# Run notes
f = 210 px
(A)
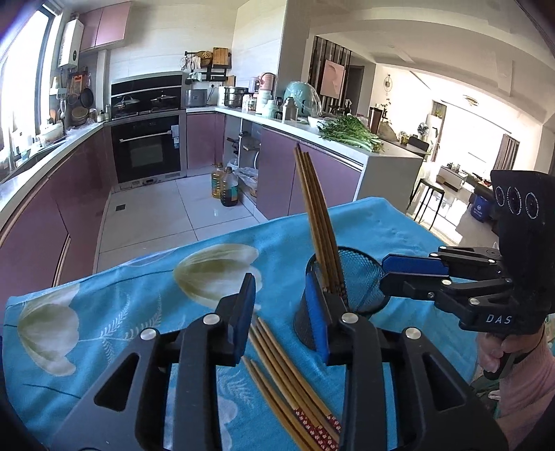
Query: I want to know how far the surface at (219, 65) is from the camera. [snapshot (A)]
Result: 205.0 centimeters
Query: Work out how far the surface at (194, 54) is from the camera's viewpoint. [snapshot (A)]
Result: 181.3 centimeters
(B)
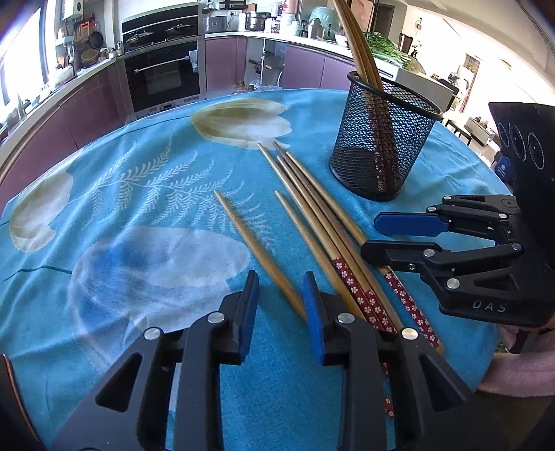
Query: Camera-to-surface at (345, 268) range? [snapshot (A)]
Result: 21.7 centimeters
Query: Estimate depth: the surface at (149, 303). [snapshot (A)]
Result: 21.4 centimeters
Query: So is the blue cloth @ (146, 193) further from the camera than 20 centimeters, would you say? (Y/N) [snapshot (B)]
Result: N
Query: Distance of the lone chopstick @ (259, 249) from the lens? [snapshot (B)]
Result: 13.8 centimeters
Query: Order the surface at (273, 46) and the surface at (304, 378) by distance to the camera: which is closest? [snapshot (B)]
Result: the surface at (304, 378)
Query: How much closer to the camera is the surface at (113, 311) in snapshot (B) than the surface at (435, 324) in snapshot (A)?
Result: 13.7 centimeters
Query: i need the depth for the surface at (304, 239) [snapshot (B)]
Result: 14.5 centimeters
